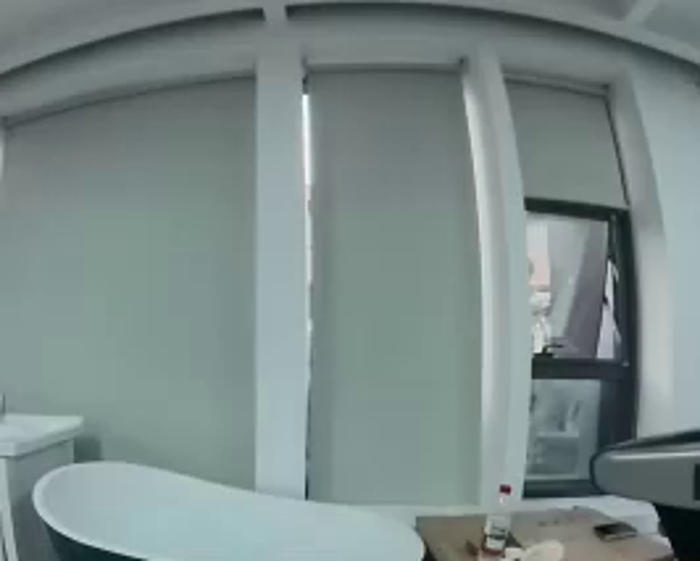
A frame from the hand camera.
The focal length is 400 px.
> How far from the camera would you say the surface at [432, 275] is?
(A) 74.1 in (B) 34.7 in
A
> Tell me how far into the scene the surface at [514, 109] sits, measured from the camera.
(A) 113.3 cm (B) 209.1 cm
B
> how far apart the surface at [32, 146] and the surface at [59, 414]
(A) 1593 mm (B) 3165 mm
A
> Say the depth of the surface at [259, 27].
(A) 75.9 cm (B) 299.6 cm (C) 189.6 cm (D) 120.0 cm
C
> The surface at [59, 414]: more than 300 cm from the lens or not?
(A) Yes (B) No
B
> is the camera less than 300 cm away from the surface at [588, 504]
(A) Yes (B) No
A
